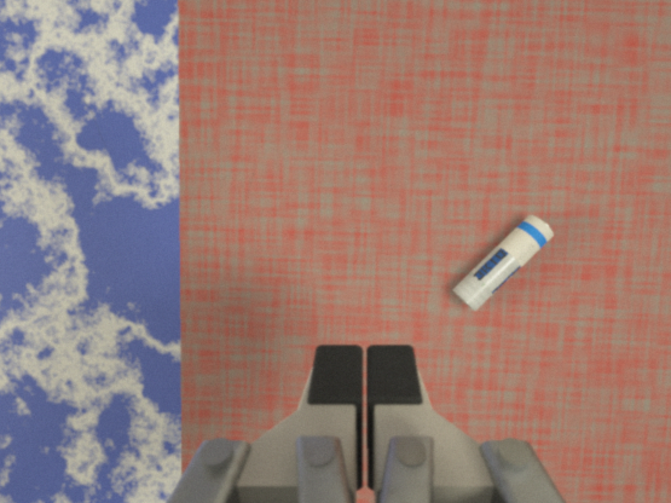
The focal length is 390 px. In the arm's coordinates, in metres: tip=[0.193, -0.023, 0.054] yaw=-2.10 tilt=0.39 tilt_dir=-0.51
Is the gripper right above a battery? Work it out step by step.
Battery: at (503, 261)
Going straight down, the gripper lands at: (366, 301)
Error right in the image ≈ 0.062 m
Error up in the image ≈ 0.020 m
Image right, in the arm's axes = (cos(yaw), sin(yaw)) = (cos(-2.10), sin(-2.10)) = (-0.505, -0.863)
Image up, in the arm's axes = (-sin(yaw), cos(yaw)) = (0.863, -0.505)
Move = error right × image right + error up × image up = 0.062 × (-0.505, -0.863) + 0.020 × (0.863, -0.505) = (-0.014, -0.064) m
New position = tip + move = (0.193, -0.023) + (-0.014, -0.064) = (0.179, -0.087) m
Distance to move = √((-0.014)² + (-0.064)²) = 0.066 m
Lined up (within 0.02 m)? 0.066 ≥ 0.02, so no
